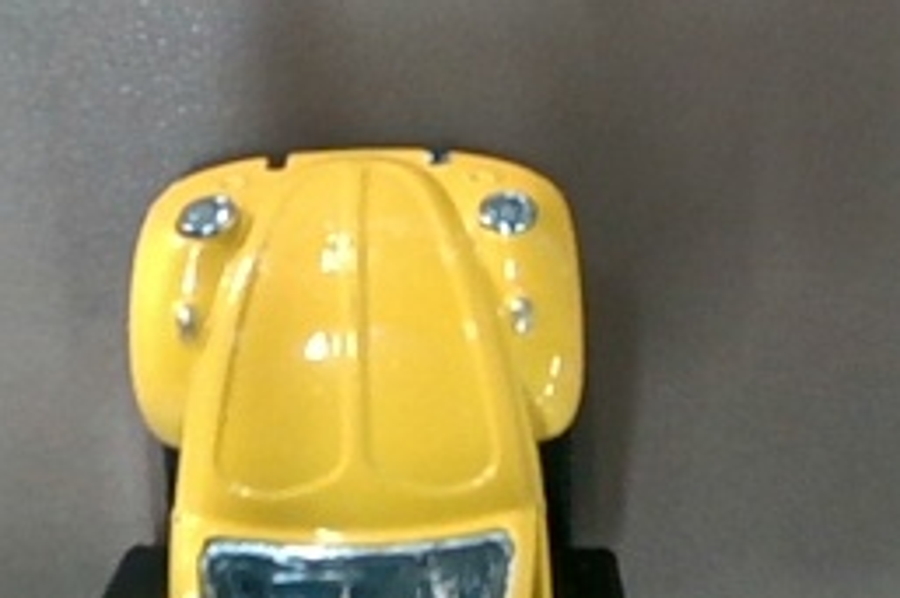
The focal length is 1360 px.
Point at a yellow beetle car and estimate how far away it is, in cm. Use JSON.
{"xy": [351, 316], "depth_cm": 13.0}
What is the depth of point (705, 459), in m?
0.16
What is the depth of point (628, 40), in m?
0.15
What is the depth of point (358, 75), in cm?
15.1
